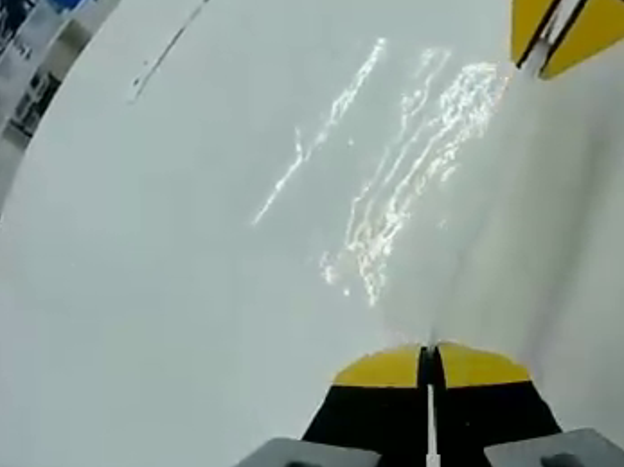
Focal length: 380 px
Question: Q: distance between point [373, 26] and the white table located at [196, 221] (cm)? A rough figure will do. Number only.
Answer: 22

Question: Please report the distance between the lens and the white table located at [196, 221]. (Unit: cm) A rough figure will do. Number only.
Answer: 31

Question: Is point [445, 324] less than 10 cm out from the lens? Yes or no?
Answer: No

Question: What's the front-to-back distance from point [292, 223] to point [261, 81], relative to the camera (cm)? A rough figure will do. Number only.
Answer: 7

